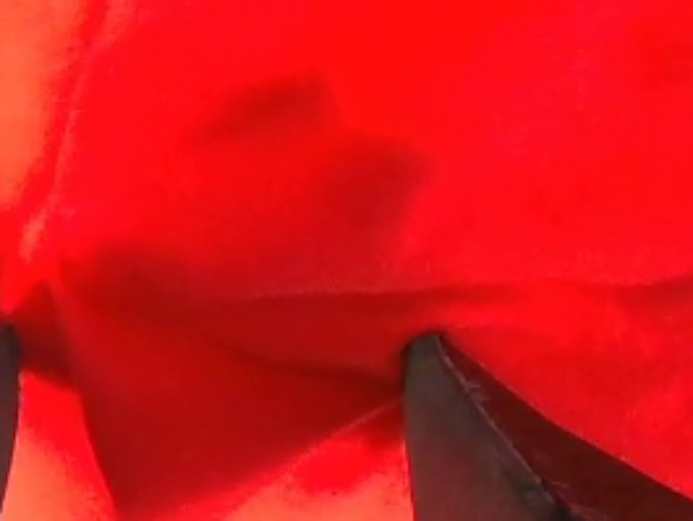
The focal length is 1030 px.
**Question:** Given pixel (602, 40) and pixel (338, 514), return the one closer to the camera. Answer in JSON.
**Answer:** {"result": "pixel (602, 40)"}

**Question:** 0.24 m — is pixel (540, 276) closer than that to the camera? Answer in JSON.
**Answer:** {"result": true}

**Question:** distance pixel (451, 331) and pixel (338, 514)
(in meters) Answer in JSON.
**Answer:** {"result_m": 0.038}

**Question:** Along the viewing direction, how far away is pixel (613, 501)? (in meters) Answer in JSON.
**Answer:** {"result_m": 0.088}

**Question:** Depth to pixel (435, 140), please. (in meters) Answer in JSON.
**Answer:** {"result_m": 0.125}

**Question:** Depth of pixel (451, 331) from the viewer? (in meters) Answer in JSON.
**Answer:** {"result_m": 0.142}

